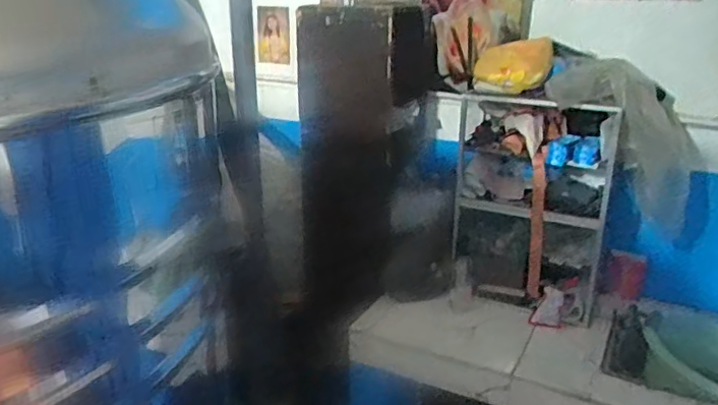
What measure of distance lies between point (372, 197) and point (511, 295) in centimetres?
50.3

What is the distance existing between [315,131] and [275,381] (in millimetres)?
852

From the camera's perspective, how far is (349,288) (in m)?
1.905

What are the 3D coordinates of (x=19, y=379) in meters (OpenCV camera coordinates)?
(-0.276, 0.144, 0.475)

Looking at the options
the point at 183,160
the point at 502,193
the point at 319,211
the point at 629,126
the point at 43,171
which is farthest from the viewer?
the point at 319,211

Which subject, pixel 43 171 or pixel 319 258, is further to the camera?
pixel 319 258

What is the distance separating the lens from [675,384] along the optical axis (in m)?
1.368

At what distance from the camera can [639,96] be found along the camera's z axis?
141.4 cm

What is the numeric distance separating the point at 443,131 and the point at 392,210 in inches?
14.49

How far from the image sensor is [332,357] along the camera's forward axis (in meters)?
1.950

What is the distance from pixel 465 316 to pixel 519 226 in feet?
0.980

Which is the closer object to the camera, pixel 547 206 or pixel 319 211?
pixel 547 206

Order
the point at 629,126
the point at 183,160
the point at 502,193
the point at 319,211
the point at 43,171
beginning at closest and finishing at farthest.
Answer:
the point at 43,171, the point at 183,160, the point at 629,126, the point at 502,193, the point at 319,211

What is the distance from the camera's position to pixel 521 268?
168.2 centimetres

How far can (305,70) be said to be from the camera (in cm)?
178.2

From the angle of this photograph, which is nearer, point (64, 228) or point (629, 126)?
point (64, 228)

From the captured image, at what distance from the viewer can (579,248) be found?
1599mm

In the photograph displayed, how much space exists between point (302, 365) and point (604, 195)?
1.090 m

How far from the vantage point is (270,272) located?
77.50 inches

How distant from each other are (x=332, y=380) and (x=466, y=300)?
561 millimetres

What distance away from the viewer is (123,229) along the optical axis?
531mm

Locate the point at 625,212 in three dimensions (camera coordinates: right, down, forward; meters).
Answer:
(0.759, 0.027, 1.658)

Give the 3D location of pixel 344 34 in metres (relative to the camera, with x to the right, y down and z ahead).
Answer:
(-0.041, -0.470, 1.631)
